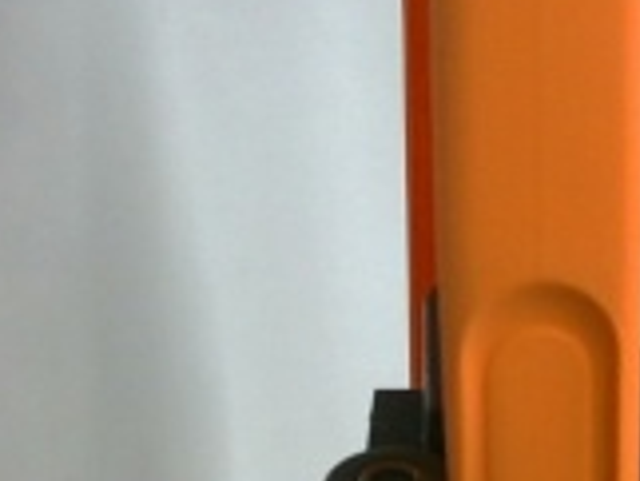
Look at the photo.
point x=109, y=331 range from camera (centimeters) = 20
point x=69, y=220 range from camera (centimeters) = 21
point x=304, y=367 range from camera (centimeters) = 25
